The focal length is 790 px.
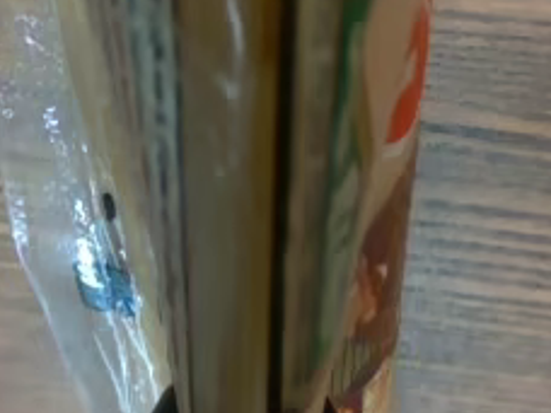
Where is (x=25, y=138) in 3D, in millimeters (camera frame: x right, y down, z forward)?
(-48, -13, 150)

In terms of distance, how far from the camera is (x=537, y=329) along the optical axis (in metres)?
0.17

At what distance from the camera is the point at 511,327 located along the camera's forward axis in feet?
0.55

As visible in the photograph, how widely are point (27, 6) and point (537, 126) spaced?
0.09 metres

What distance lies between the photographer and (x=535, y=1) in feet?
0.43

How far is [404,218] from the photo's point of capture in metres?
0.15

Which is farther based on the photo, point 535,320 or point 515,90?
point 535,320

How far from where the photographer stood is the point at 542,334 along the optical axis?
0.17 m

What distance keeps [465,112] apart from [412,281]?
3.9 centimetres

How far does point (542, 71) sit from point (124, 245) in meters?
0.09

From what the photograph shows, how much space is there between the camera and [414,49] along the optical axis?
0.443ft

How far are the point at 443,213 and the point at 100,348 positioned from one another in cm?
8.1

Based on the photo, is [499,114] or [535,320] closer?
[499,114]

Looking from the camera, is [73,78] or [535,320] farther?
[535,320]

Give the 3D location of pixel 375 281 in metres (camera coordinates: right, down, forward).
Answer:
(0.020, 0.015, 0.160)

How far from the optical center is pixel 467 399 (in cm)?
18.0

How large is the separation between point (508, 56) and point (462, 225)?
3.6 centimetres

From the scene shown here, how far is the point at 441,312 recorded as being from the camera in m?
0.17

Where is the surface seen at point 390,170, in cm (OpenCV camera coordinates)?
(2.1, -0.7, 14.7)

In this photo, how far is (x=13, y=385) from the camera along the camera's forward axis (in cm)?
18.5

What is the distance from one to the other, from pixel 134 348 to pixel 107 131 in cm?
5.4
